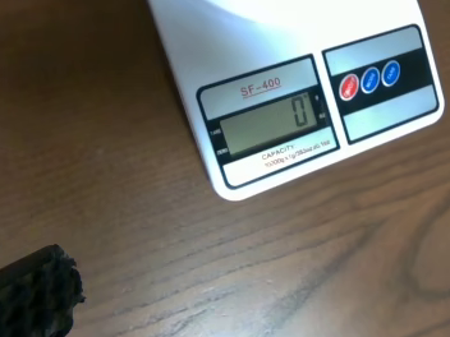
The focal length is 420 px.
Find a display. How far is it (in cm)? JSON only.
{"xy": [283, 118], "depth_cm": 22.3}
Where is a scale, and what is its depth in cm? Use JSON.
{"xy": [297, 46], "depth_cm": 22.5}
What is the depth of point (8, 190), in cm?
19.9
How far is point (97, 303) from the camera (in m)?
0.206
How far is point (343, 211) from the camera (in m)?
0.248
